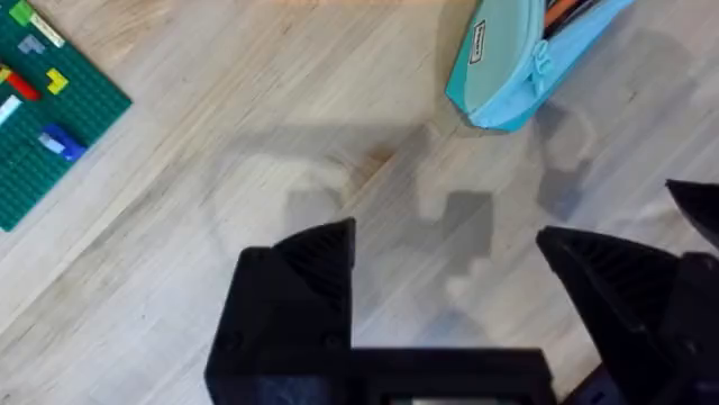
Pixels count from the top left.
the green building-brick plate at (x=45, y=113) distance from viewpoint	35.7 cm
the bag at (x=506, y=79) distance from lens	30.2 cm
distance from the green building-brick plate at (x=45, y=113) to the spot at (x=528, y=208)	44.3 cm
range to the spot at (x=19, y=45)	35.2 cm
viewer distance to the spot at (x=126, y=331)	37.5 cm
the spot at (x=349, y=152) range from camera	37.7 cm
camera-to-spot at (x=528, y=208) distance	38.8 cm
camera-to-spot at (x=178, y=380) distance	38.0 cm
